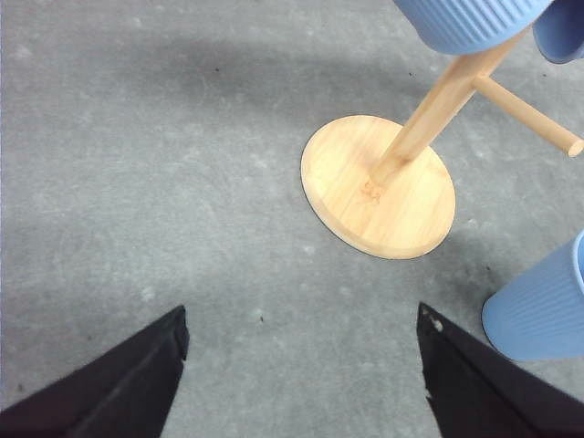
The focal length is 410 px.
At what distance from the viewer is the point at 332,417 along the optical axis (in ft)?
0.924

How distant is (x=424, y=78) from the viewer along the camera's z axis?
49.4cm

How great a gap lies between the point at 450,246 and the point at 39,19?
422mm

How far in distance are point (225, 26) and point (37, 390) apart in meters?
0.366

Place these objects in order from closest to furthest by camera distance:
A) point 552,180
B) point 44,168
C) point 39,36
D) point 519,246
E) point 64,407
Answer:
1. point 64,407
2. point 44,168
3. point 39,36
4. point 519,246
5. point 552,180

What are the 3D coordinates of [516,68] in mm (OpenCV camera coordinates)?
(289, -203, 566)

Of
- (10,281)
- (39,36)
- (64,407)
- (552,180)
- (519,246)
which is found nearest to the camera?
(64,407)

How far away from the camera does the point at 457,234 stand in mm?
393

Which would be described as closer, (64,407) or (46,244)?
(64,407)

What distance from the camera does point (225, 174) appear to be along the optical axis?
34.9 centimetres

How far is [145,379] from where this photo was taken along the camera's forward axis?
0.097 m

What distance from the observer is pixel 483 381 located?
0.088 m

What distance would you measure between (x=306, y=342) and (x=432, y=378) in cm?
19.5

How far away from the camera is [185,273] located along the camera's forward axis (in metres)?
0.299

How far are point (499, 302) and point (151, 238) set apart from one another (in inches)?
10.88

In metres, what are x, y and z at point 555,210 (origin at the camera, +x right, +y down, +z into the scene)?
(0.272, -0.009, 0.452)

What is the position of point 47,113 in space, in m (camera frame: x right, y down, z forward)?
(-0.201, -0.082, 0.327)

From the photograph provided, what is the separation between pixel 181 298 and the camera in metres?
0.290

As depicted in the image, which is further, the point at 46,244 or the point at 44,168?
the point at 44,168

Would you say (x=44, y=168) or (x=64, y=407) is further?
(x=44, y=168)

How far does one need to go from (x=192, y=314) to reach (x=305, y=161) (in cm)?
16.6

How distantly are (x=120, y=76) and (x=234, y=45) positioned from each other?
0.392 ft

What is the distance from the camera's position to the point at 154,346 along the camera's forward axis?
10.1 centimetres
